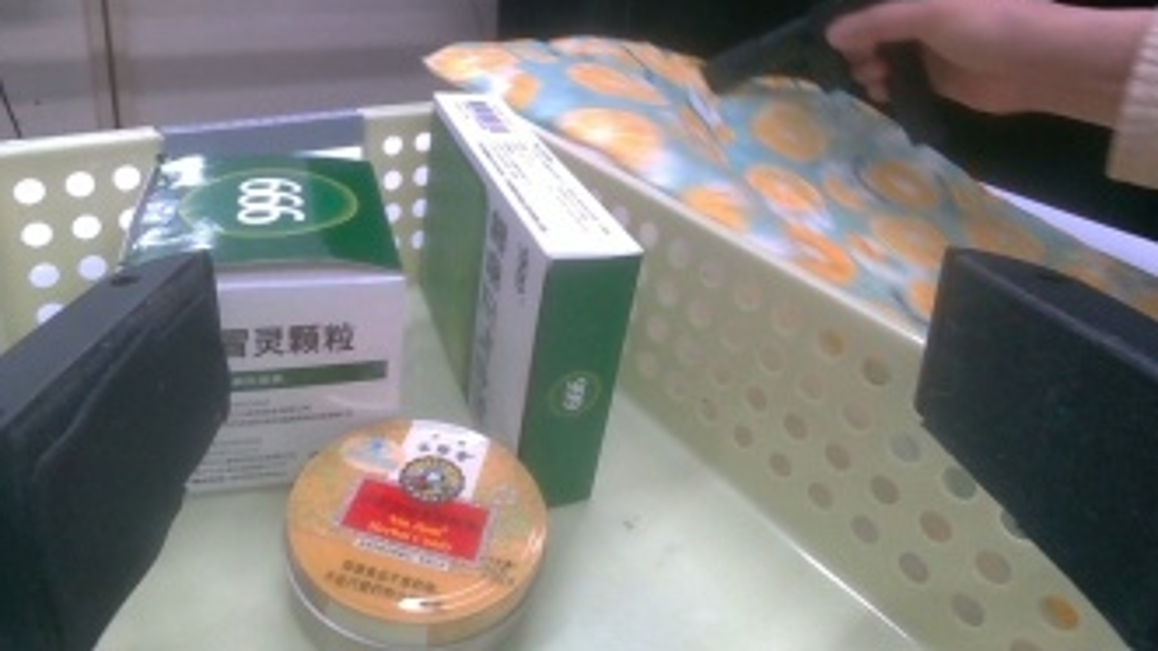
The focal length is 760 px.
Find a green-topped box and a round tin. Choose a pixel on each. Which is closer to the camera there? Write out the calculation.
Green-topped box: pixel (281, 211), depth ≈ 23.2 cm
Round tin: pixel (418, 512), depth ≈ 20.4 cm
Comparison: 20.4 < 23.2
Closer to the camera: round tin
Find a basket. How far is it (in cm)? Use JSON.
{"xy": [767, 369], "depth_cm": 24.0}
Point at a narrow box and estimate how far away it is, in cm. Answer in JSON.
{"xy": [530, 271], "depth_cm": 21.0}
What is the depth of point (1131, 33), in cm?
35.1
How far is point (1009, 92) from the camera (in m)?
0.401
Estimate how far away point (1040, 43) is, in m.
0.375
